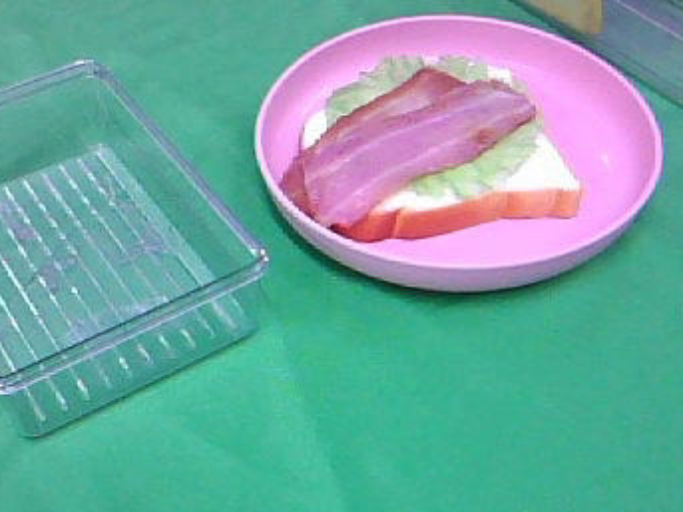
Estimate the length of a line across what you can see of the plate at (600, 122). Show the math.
True span ~ 20.8 cm
Opposite edges: (254, 140), (660, 167)
Span in pixels = sqrt((660 - 254)**2 + (167 - 140)**2) = 407 px
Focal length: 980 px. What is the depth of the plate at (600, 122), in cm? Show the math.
Distance from the camera = focal length * true span / span in pixels = 980 * 20.8 / 407 = 50.1 cm
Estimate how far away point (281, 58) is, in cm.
62.0
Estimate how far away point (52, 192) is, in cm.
54.4
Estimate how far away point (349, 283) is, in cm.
49.2
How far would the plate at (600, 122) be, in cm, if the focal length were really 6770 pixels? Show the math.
Distance from the camera = focal length * true span / span in pixels = 6770 * 20.8 / 407 = 346.0 cm
